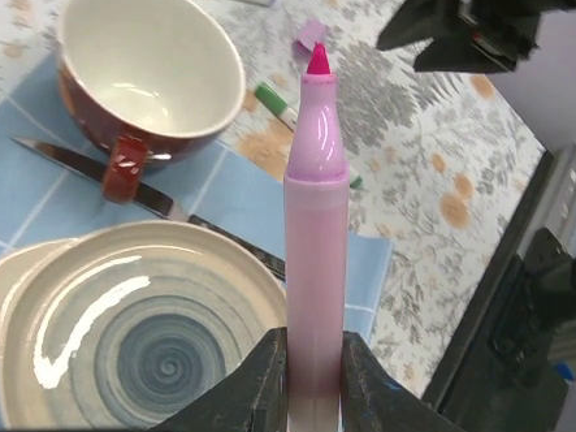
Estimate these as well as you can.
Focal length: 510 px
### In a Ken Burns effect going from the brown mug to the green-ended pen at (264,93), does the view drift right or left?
Right.

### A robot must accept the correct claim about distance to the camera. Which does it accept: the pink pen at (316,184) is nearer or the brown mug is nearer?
The pink pen is nearer.

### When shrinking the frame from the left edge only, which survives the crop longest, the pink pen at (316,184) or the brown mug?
The pink pen.

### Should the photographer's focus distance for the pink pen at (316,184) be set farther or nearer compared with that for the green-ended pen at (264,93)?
Nearer.

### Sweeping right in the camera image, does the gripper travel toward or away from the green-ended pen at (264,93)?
Away from.

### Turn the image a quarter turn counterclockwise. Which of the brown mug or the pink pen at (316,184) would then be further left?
The brown mug.

